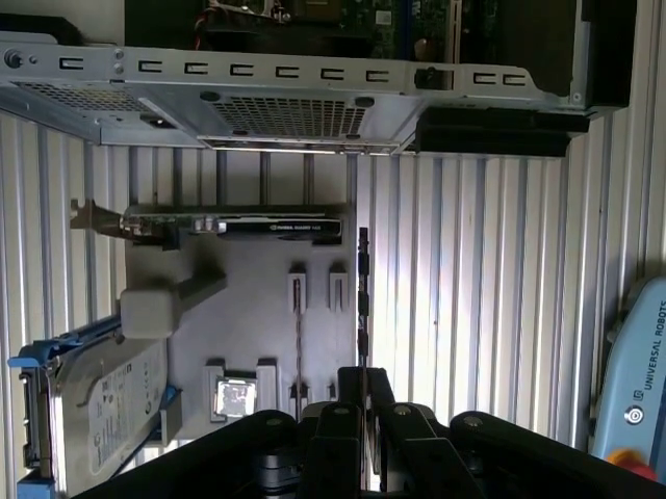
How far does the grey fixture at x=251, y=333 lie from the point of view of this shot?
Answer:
Approx. 37 centimeters
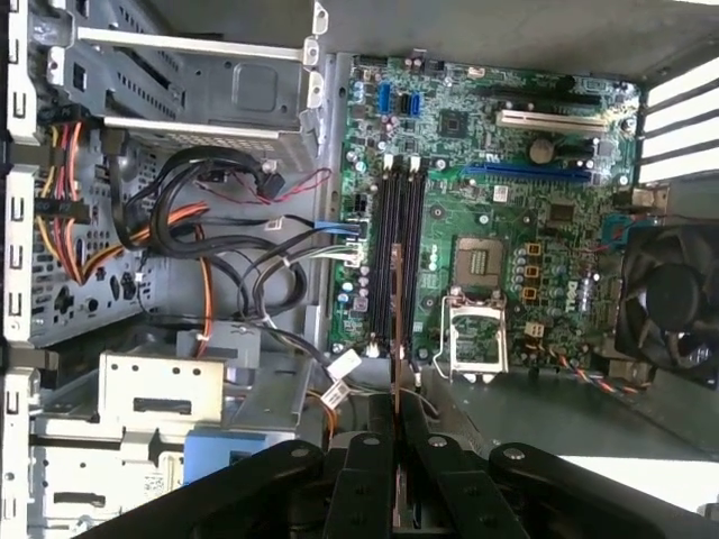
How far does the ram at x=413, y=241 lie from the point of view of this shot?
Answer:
Approx. 36 centimeters
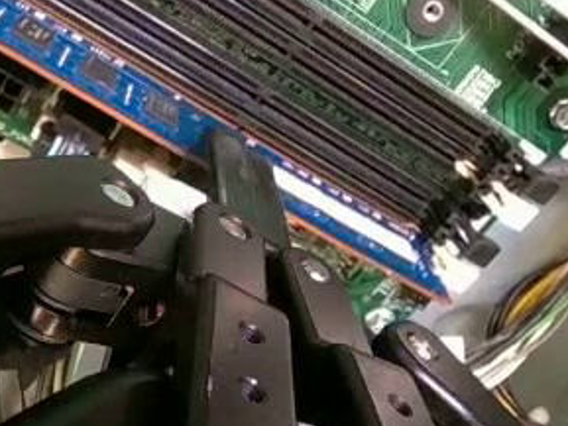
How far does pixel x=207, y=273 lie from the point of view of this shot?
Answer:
Approx. 11 centimeters
